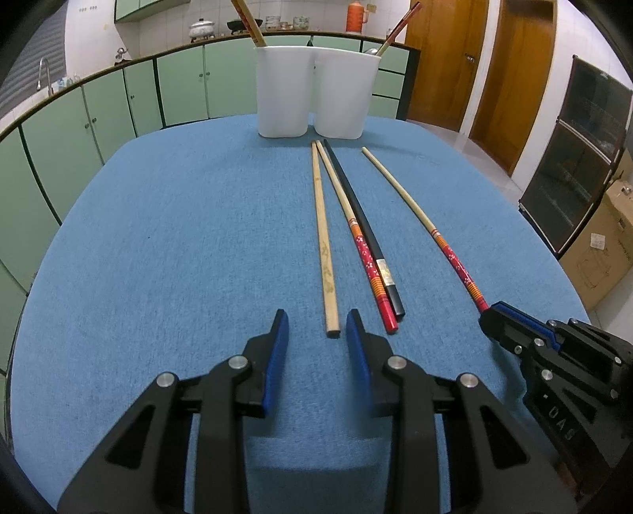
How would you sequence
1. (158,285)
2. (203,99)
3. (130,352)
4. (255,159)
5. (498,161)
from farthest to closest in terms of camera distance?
(498,161) → (203,99) → (255,159) → (158,285) → (130,352)

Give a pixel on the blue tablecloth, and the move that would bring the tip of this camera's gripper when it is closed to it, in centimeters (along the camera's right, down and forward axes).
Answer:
(158, 237), offset (-12.2, -5.1, 2.7)

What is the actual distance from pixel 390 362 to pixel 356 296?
6.5cm

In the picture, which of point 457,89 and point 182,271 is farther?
point 457,89

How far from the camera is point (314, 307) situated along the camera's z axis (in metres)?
0.132

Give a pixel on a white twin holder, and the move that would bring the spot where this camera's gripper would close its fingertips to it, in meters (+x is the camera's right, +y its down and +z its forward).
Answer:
[340, 95], offset (0.027, -0.232, 0.115)

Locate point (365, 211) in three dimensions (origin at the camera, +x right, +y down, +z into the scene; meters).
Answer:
(0.038, -0.038, 0.191)

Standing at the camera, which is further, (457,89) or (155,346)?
(457,89)

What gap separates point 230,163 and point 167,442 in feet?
0.818

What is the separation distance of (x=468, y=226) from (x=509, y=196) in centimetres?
179.3

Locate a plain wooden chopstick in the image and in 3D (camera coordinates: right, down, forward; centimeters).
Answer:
(323,241), at (0.4, -1.1, 15.9)

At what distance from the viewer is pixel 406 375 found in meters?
0.069

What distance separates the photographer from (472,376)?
63mm

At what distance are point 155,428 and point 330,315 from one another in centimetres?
9.8

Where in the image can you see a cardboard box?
(601,245)

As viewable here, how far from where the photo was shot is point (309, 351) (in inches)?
4.55

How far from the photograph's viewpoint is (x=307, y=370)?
10.9cm

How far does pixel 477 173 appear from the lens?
0.283 metres

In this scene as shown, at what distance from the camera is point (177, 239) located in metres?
0.158

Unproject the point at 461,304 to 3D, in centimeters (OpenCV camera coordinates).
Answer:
(9.4, 3.0, 13.8)

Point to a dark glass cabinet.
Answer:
(582, 158)

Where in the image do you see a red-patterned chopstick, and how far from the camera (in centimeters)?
[366,257], 15.2 centimeters

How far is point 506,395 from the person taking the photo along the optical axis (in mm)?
95
